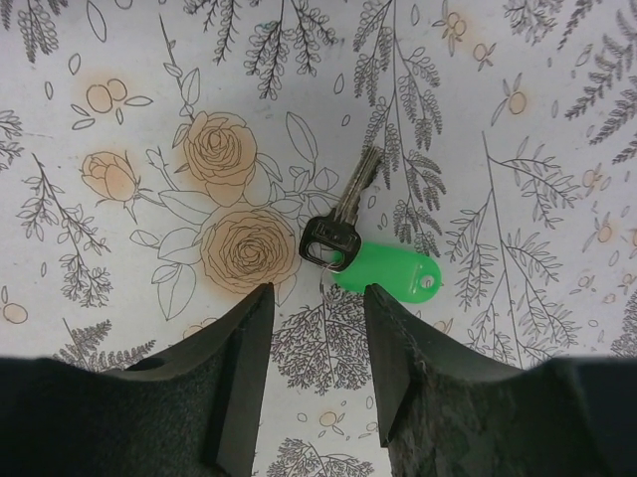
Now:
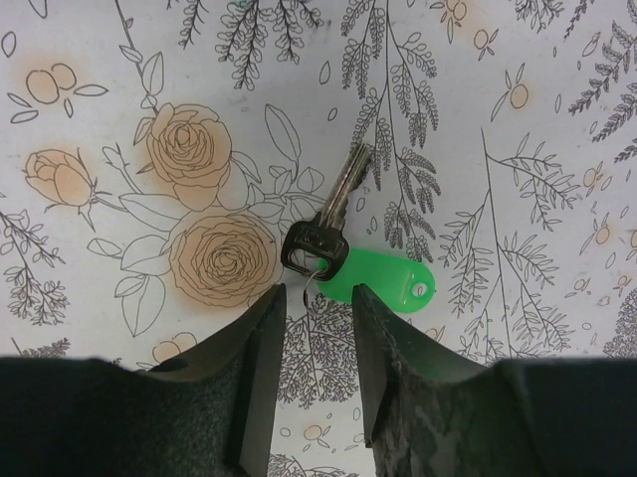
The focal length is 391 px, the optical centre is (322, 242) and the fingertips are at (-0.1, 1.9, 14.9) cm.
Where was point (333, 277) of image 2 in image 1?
[347, 268]
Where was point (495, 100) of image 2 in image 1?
[494, 107]
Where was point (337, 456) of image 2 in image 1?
[351, 444]
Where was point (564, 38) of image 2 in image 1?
[558, 50]
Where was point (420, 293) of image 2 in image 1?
[428, 285]
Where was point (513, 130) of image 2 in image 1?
[512, 134]
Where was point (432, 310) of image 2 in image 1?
[440, 302]
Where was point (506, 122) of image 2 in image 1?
[505, 127]
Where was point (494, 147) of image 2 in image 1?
[495, 150]
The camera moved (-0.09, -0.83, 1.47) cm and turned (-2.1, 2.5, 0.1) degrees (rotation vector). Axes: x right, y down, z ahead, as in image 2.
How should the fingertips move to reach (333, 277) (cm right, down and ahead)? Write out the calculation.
In image 1: (347, 268)
Lens distortion: small
Corrected for the turn = (347, 268) rotated by (2.1, -2.5, -0.1) degrees = (330, 254)
Disparity in y = 254 − 277 = -23 px
Pixels from centre = 254 − 242 = 12 px
Depth = (focal length × move down − pixels from centre × move ahead) / disparity = (391 × (-0.83) − 12 × 1.47) / (-23) = (-324.53 − 17.64) / (-23) = -342.17 / (-23) = 14.9 cm
Right of the camera = (x − centre x) × depth / focal length = (333 − 322) × 14.9 / 391 = 0.4 cm
Down from the camera = (y − centre y) × depth / focal length = (277 − 242) × 14.9 / 391 = 1.3 cm
Offset = (right, down, depth) − fingertips = (0.4, 1.3, 14.9) − (-0.1, 1.9, 14.9) = (0.5, -0.6, 0.0) cm
Between the fingers? yes
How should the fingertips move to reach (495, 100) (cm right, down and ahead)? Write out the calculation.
In image 1: (494, 107)
Lens distortion: small
Corrected for the turn = (494, 107) rotated by (2.1, -2.5, -0.1) degrees = (476, 93)
Disparity in x = 476 − 495 = -19 px
Pixels from centre = 476 − 322 = 154 px
Depth = (focal length × move right − pixels from centre × move ahead) / disparity = (391 × (-0.09) − 154 × 1.47) / (-19) = (-35.19 − 226.38) / (-19) = -261.57 / (-19) = 13.8 cm
Right of the camera = (x − centre x) × depth / focal length = (495 − 322) × 13.8 / 391 = 6.1 cm
Down from the camera = (y − centre y) × depth / focal length = (100 − 242) × 13.8 / 391 = -5.0 cm
Offset = (right, down, depth) − fingertips = (6.1, -5.0, 13.8) − (-0.1, 1.9, 14.9) = (6.2, -6.9, -1.1) cm
Between the fingers? no
